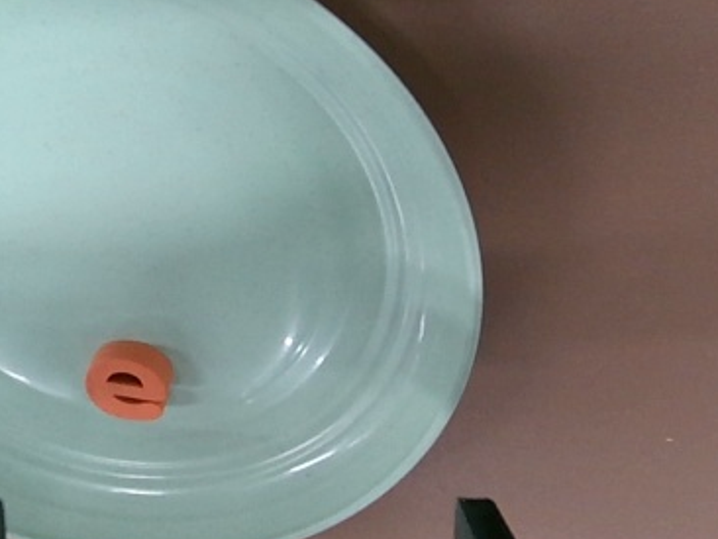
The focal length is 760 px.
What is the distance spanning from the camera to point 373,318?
0.211m

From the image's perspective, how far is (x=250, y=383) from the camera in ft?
0.752

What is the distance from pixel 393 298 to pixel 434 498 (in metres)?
0.094

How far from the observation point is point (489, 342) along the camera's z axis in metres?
0.228

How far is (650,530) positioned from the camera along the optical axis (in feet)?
0.900

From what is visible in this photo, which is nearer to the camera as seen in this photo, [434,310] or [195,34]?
[195,34]

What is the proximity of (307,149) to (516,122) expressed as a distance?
2.05 inches

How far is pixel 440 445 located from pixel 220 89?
0.137m

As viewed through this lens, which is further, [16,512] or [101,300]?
[16,512]

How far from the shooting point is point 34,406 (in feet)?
0.767

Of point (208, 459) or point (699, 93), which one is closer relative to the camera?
point (699, 93)

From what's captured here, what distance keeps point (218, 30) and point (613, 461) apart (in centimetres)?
18.4

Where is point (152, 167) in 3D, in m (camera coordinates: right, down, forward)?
(-0.053, -0.026, 0.190)

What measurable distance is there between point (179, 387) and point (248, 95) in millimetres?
98

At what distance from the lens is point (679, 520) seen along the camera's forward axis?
27.2 centimetres

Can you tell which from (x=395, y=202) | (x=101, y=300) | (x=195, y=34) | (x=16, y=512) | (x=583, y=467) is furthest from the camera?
(x=583, y=467)

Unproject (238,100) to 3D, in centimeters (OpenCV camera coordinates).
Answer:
(-2.9, -4.1, 17.9)

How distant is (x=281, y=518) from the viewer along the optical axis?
0.236 m

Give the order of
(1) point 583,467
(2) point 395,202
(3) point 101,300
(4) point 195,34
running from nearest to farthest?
(4) point 195,34
(2) point 395,202
(3) point 101,300
(1) point 583,467

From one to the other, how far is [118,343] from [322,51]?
112mm

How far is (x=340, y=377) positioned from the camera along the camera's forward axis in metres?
0.223

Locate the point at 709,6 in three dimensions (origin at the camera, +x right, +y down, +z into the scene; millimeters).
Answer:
(78, -59, 175)

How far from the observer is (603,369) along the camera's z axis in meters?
0.234
